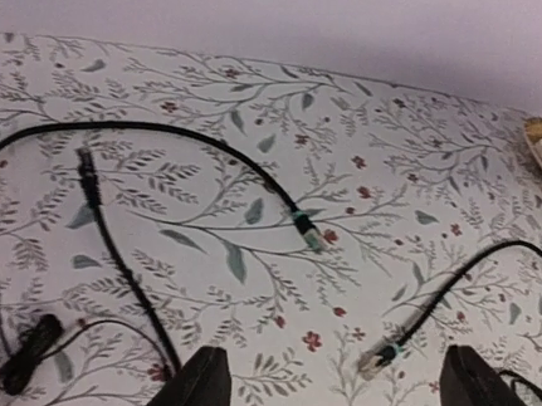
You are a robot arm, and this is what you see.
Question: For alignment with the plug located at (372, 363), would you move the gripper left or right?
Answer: Right, that's it.

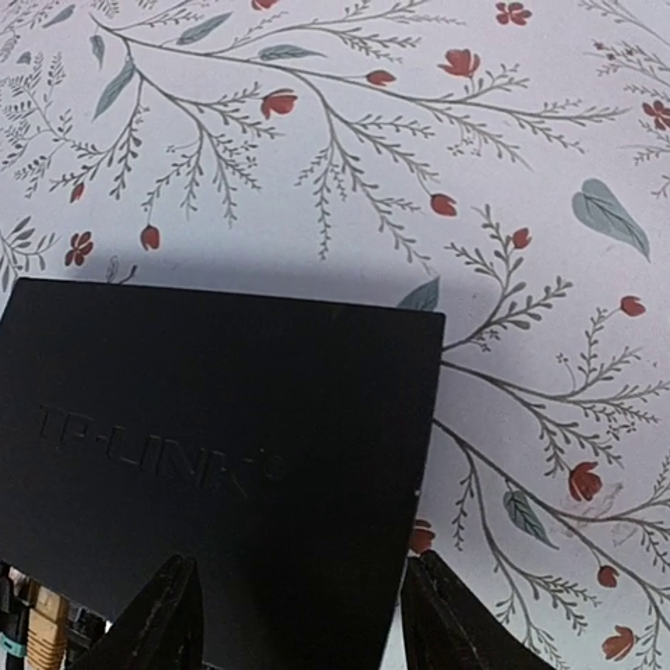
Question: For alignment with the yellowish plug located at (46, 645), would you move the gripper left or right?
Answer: Left, that's it.

